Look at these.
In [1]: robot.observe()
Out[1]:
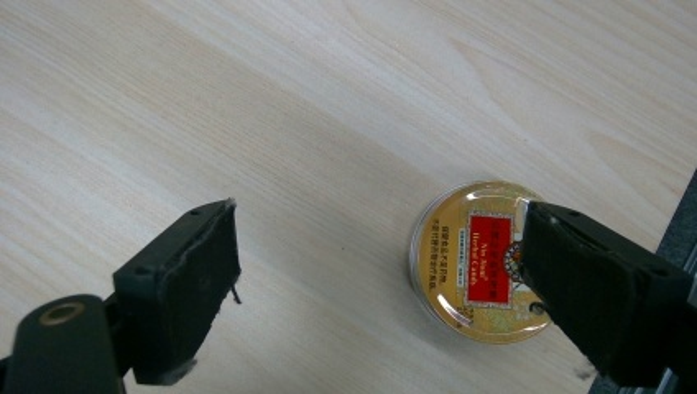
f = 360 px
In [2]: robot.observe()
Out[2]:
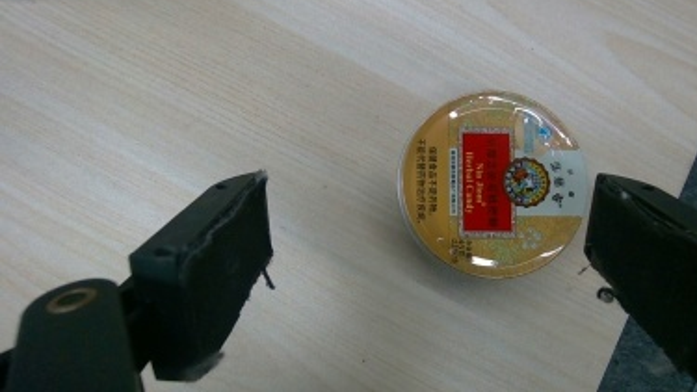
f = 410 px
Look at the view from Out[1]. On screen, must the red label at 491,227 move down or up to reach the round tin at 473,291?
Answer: down
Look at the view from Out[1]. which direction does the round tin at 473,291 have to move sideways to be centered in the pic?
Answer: left
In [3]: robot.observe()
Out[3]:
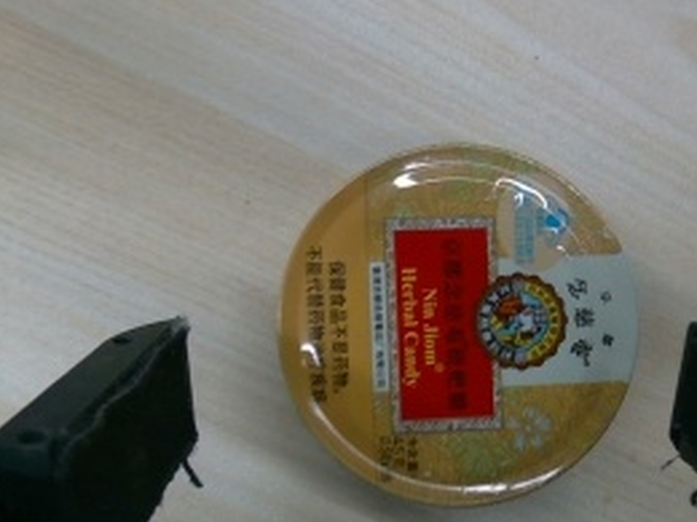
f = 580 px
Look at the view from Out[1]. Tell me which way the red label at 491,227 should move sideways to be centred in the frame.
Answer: left
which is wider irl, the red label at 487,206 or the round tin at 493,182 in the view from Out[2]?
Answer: the round tin
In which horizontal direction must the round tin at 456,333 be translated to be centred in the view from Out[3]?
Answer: left
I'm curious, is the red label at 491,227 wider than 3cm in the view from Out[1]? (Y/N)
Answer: N
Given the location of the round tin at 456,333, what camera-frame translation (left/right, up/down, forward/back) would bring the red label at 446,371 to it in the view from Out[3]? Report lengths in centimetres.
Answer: right 0.2cm, then up 0.7cm, then forward 0.0cm
